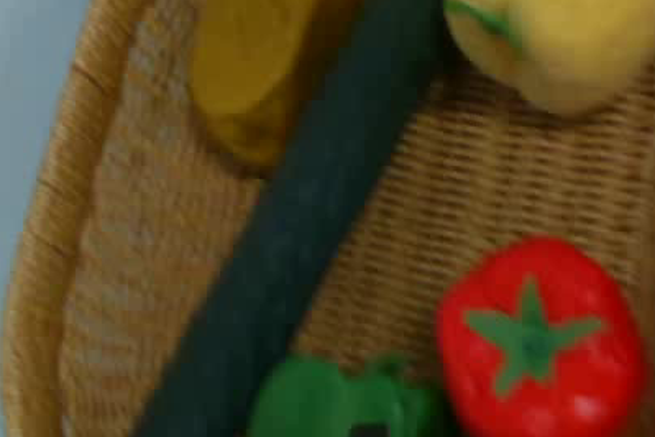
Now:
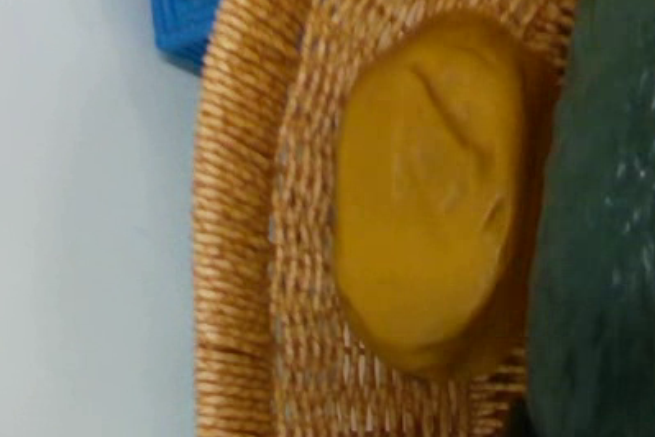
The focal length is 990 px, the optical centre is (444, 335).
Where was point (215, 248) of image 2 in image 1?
[100, 17]
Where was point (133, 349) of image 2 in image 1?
[28, 163]
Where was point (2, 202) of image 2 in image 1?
out of view
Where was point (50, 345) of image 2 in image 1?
out of view
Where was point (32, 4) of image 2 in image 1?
out of view
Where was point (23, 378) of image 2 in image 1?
out of view
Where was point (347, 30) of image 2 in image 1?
out of view
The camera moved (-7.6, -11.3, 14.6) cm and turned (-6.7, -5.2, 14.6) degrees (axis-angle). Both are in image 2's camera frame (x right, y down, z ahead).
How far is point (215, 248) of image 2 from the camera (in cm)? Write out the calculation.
Match in image 1: (100, 17)
Lens distortion: small
With the camera's turn undone = (100, 17) rotated by (6.7, 5.2, -14.6) degrees = (102, -14)
Disparity in y = -14 − 248 = -262 px
Pixels from centre = -14 − 335 = -349 px
Depth = (focal length × move down − pixels from centre × move ahead) / disparity = (990 × (-11.3) − (-349) × 14.6) / (-262) = (-11187 − (-5095.4)) / (-262) = -6091.6 / (-262) = 23.3 cm
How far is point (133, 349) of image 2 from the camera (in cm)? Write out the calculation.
Match in image 1: (28, 163)
Lens distortion: small
With the camera's turn undone = (28, 163) rotated by (6.7, 5.2, -14.6) degrees = (78, 149)
Disparity in y = 149 − 349 = -200 px
Pixels from centre = 149 − 335 = -186 px
Depth = (focal length × move down − pixels from centre × move ahead) / disparity = (990 × (-11.3) − (-186) × 14.6) / (-200) = (-11187 − (-2715.6)) / (-200) = -8471.4 / (-200) = 42.4 cm
